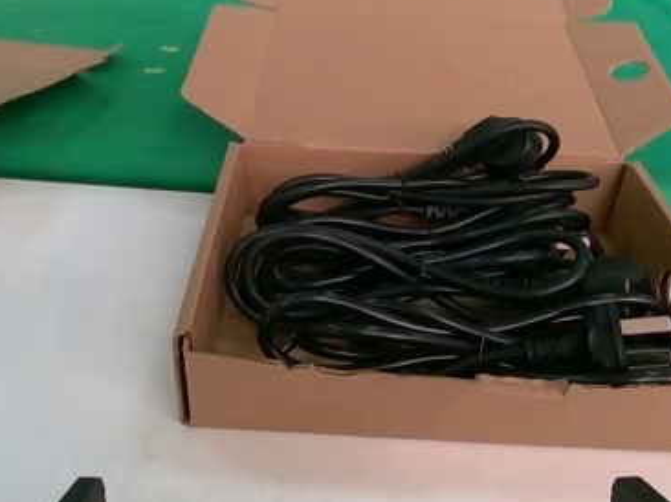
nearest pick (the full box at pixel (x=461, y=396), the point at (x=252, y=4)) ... the full box at pixel (x=461, y=396)
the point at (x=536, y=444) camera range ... 12.6 in
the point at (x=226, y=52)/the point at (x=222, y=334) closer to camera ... the point at (x=222, y=334)
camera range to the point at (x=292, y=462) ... 12.2 in
